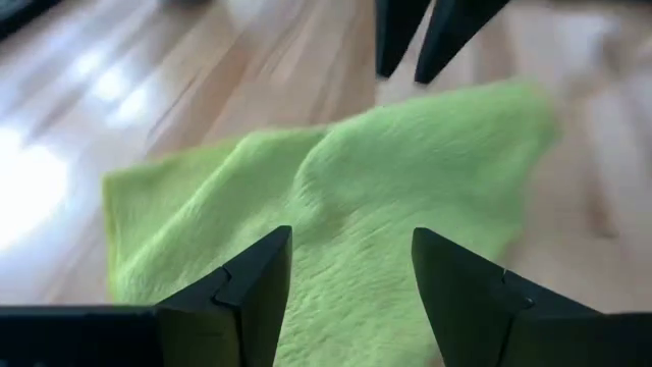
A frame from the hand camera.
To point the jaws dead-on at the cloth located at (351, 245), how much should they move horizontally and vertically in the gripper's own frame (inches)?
It's 0.2 in right and 2.0 in down.
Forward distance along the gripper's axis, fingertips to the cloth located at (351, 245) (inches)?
3.5 in more.
